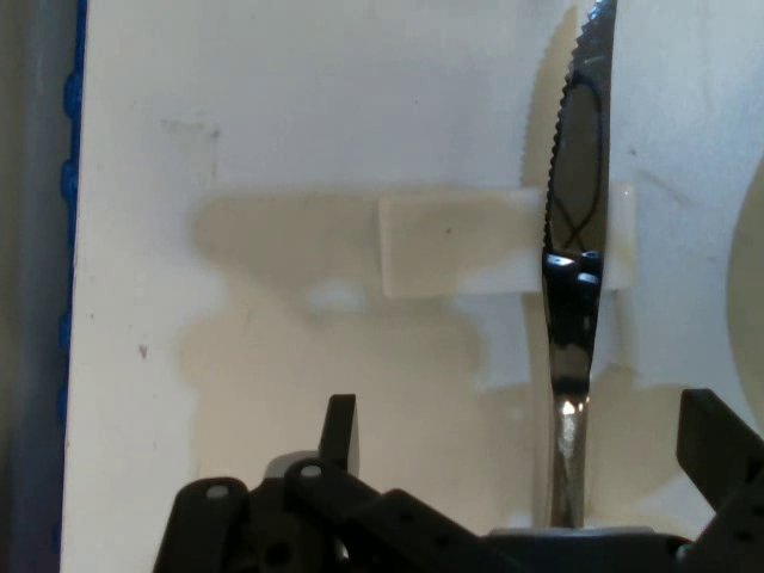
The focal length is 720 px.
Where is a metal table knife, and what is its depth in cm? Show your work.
Position in the image: (579, 173)
Edges: (542, 259), (603, 264)
Size in pixels = √((603 − 542)² + (264 − 259)²) = 61 px
True size ≈ 1.7 cm
Depth = focal length × true size / size in pixels = 720 × 1.7 / 61 = 20.1 cm
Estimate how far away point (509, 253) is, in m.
0.22
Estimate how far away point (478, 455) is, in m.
0.24
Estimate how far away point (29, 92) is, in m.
0.49
